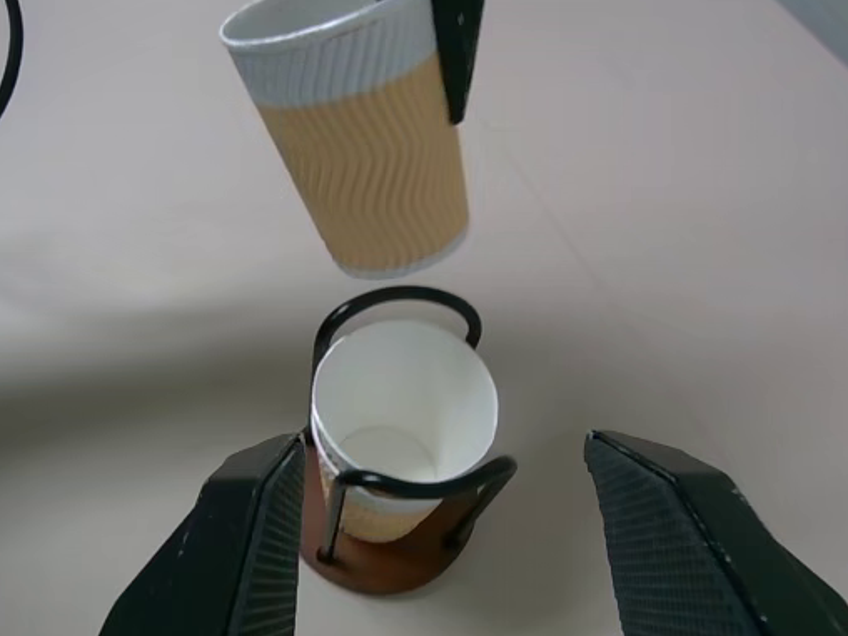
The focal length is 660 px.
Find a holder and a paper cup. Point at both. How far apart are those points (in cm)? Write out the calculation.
Holder: at (403, 565), depth ≈ 31.5 cm
Paper cup: at (339, 69), depth ≈ 17.8 cm
Difference across the image ≈ 17.3 cm
Depth difference = 31.5 - 17.8 = 13.7 cm
Straight-line distance = √(difference across the image² + depth difference²) = √(17.3² + 13.7²) = 22.1 cm
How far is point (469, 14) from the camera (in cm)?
19.8
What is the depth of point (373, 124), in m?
0.19
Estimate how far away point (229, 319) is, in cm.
38.1
